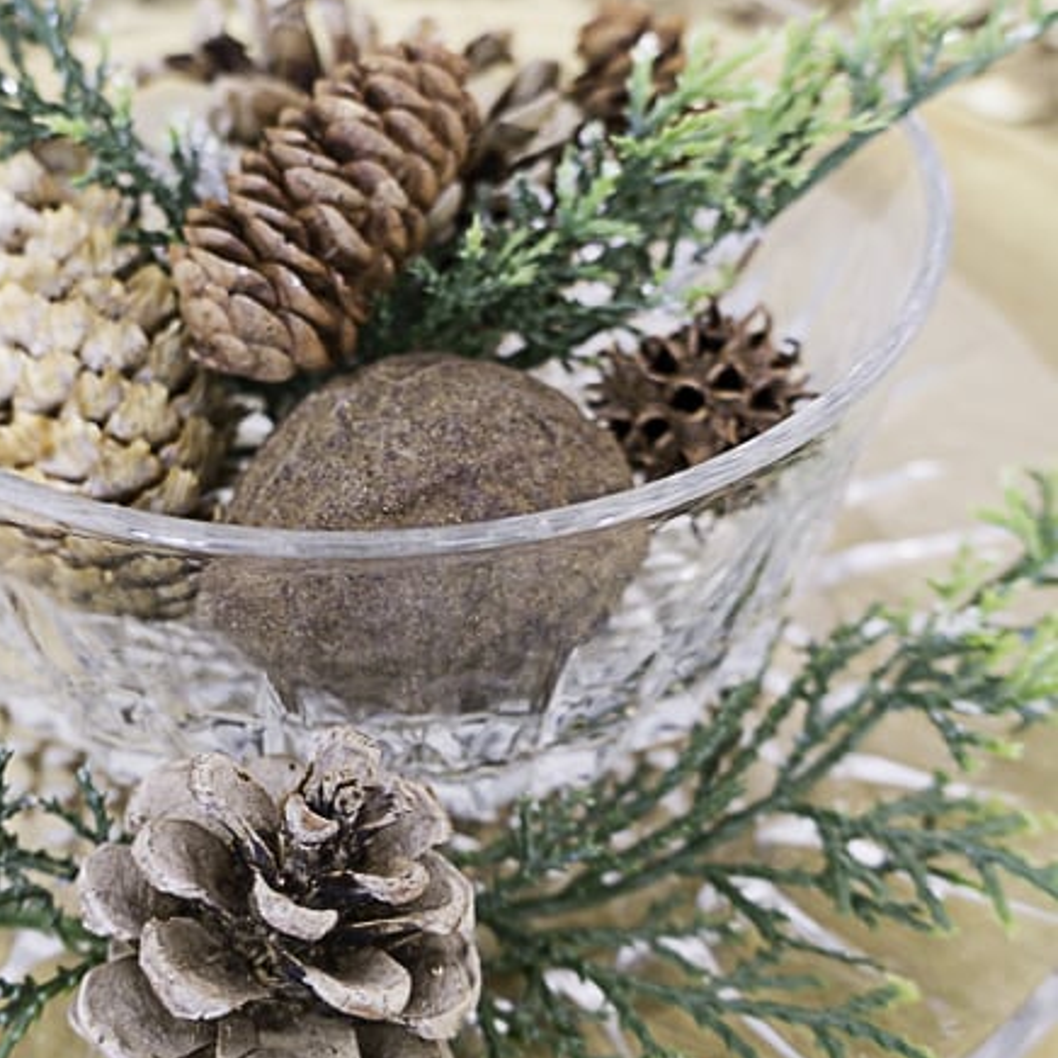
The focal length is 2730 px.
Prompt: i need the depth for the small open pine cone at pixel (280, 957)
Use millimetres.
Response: Close to 326 millimetres.

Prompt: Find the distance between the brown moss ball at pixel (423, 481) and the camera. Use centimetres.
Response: It's 36.1 centimetres away.

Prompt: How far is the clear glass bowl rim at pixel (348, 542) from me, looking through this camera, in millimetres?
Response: Roughly 336 millimetres from the viewpoint.

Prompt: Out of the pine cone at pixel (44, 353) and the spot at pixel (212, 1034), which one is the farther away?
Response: It would be the pine cone at pixel (44, 353).

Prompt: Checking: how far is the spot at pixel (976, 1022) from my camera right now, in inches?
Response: Looks like 14.7 inches.

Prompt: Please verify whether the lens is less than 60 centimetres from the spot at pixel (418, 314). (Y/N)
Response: Y

